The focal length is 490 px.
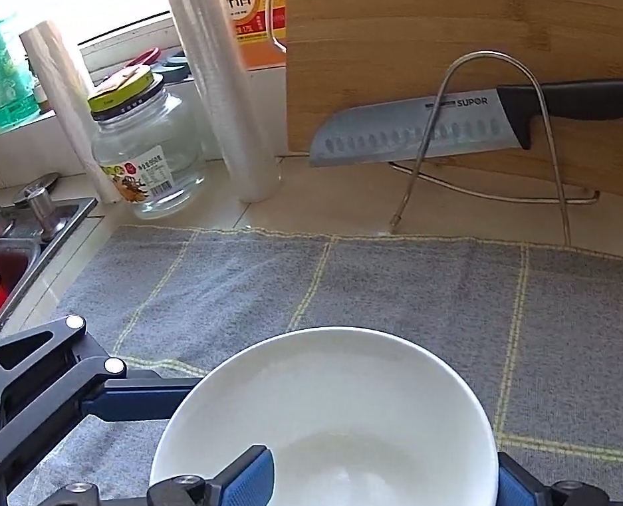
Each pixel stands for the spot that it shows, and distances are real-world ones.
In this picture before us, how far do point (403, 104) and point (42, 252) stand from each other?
18.49 inches

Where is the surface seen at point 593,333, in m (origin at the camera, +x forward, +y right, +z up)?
(0.279, 0.181, -0.047)

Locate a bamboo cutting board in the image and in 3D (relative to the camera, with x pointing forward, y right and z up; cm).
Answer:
(516, 22), at (29.7, 13.3, 16.7)

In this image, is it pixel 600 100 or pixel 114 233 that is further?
pixel 114 233

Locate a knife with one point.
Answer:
(462, 121)

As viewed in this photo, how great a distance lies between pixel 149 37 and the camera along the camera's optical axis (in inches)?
24.43

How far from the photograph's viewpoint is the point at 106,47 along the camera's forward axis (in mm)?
655

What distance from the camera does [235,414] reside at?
156 mm

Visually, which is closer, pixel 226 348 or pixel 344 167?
pixel 226 348

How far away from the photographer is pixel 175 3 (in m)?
0.363

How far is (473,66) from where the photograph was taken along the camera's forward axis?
31.9 centimetres

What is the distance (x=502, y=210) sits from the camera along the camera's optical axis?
0.383 m

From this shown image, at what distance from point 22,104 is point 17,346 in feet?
2.279

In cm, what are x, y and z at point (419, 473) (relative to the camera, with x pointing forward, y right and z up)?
(14.0, 3.3, -6.8)

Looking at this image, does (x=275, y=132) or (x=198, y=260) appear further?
(x=275, y=132)

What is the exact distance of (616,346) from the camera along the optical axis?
0.266 metres

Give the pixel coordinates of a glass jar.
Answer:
(147,153)

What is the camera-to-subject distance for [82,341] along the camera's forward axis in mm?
175

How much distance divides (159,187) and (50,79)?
191 mm

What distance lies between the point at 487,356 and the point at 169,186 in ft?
1.177
